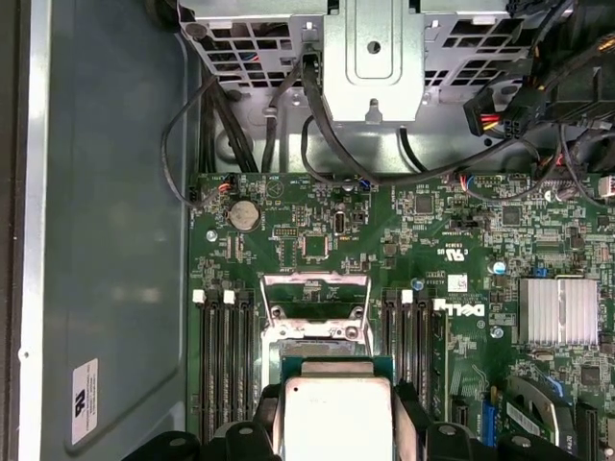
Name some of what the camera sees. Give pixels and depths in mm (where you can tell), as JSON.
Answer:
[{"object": "cpu cover", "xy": [316, 279]}, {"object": "finned heat sink", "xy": [555, 310], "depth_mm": 243}]

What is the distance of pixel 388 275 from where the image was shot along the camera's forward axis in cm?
25.9

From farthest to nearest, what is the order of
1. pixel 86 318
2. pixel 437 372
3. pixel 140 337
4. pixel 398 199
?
pixel 398 199
pixel 437 372
pixel 140 337
pixel 86 318

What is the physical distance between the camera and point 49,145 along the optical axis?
120 mm

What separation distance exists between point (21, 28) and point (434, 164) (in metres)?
0.24

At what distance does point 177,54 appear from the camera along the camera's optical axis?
249 millimetres

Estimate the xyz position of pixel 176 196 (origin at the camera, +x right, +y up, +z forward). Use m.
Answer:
(-0.086, 0.026, 0.251)

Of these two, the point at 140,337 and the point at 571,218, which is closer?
the point at 140,337

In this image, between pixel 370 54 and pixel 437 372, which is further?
pixel 437 372

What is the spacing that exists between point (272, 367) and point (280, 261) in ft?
0.24

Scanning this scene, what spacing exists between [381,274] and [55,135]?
0.20m

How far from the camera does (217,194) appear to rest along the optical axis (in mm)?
248

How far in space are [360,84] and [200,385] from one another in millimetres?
216

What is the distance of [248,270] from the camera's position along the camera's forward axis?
26.4 cm

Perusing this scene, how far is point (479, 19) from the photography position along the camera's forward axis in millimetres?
186

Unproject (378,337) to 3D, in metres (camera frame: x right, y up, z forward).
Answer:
(0.049, -0.069, 0.258)

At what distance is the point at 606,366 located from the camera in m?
0.25

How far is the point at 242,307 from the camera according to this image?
0.26 meters
